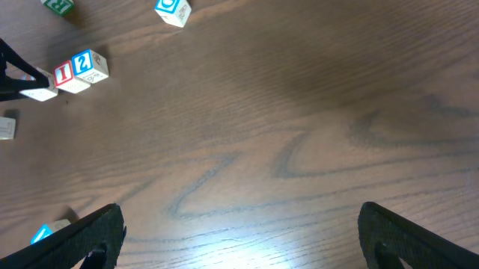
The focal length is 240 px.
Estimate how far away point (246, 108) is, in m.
0.290
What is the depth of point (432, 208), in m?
0.235
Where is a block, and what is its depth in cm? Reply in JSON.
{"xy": [90, 67], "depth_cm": 30.8}
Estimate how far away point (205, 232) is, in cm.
27.9
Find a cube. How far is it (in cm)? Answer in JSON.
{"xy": [72, 84], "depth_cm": 32.4}
